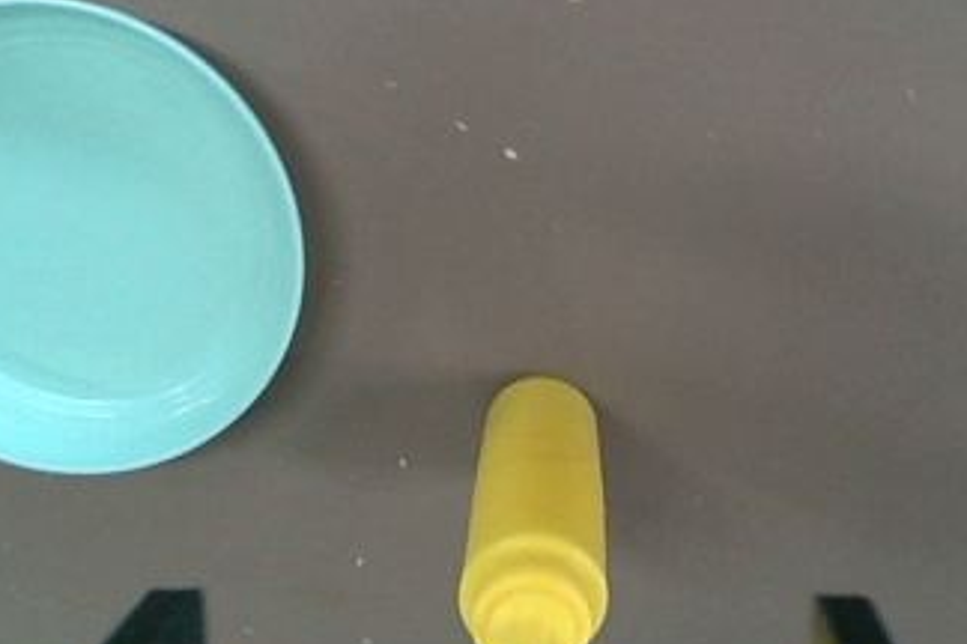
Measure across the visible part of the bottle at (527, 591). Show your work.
True size ≈ 4.8 cm
Edges: (457, 595), (606, 588)
Apparent size = √((606 - 457)² + (595 - 588)²) = 149 px
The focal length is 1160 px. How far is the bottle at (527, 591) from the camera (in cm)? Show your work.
Depth = focal length · true size / apparent size = 1160 · 4.8 / 149 = 37.4 cm
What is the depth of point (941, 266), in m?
0.48
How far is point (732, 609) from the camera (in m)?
0.53
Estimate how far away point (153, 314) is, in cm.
48.8
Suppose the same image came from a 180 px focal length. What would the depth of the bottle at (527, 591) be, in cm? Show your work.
Depth = focal length · true size / apparent size = 180 · 4.8 / 149 = 5.8 cm
